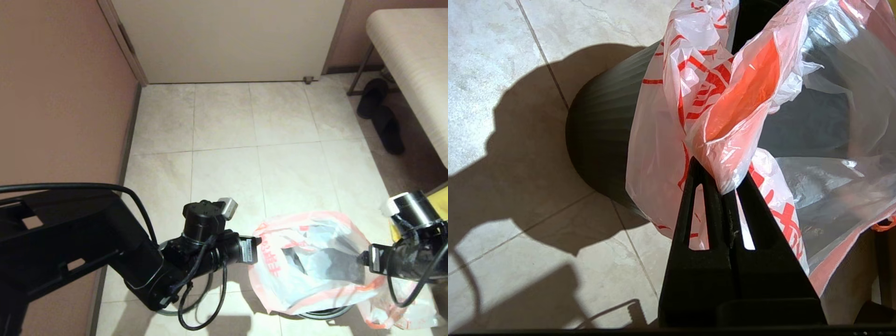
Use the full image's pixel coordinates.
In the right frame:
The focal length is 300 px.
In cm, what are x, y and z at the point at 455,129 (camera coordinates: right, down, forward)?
(-24.8, -4.5, 35.7)

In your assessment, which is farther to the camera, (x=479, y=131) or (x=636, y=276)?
(x=636, y=276)

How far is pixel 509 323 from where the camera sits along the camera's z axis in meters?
0.405

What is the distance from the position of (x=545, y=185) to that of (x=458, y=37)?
0.195m

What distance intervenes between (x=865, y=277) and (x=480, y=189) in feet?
3.953

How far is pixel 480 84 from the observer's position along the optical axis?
369 mm

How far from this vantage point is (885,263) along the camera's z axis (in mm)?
1063

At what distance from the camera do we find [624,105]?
0.292 m

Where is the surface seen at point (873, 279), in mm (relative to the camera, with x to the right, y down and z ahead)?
(759, 418, 1093)

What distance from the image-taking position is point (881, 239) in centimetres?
105.0

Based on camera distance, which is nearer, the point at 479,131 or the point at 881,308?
the point at 479,131

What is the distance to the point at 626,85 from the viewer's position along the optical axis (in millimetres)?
296

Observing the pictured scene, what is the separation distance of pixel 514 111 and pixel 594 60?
0.135 m

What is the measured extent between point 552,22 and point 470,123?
17.2cm

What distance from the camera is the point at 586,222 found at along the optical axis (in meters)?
0.455

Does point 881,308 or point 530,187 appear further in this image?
point 881,308

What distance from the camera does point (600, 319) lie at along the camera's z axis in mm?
476
